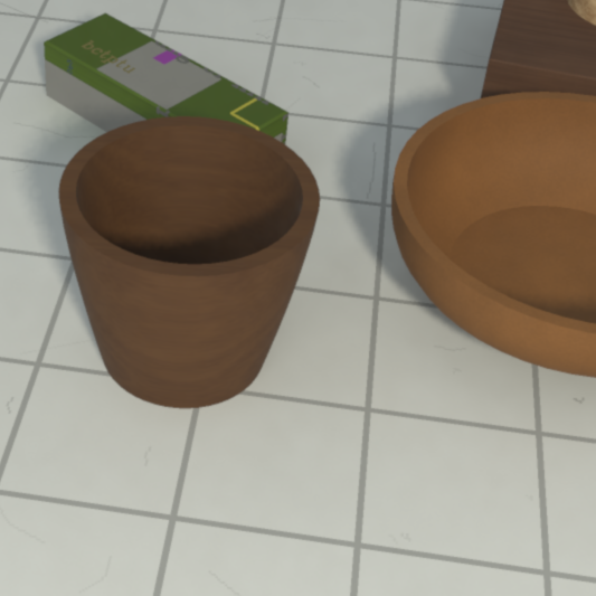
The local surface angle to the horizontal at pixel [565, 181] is 42 deg.
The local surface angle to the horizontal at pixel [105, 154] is 84 deg.
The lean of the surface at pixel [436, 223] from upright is 49 deg.
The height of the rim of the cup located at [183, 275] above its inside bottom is 57 mm.
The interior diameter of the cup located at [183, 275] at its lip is 62 mm.
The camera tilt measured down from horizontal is 42 deg.
